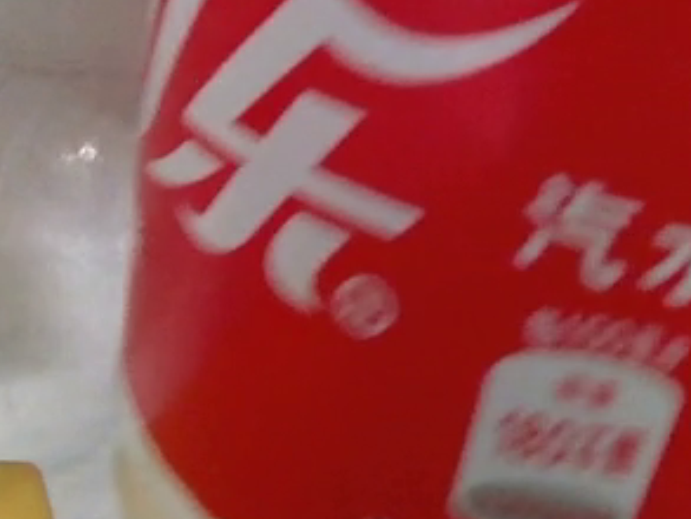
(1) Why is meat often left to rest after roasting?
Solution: Resting helps the meat keep its juices when it is cut.
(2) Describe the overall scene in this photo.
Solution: A close-up shows a drink container with a bright red label and white Chinese characters, filling most of the view. A pale, shiny surface is visible to the left, and a bit of something yellow shows in the bottom left corner.
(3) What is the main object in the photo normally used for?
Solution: It is used for holding a soft drink.
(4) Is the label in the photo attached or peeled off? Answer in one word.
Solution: Attached
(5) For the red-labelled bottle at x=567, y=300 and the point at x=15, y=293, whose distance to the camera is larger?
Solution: The point at x=15, y=293
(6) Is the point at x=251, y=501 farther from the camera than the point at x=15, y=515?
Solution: No
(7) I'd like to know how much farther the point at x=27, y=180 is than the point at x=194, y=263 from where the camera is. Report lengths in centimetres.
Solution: 3.7 cm
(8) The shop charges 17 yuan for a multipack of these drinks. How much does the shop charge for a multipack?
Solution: 17 yuan
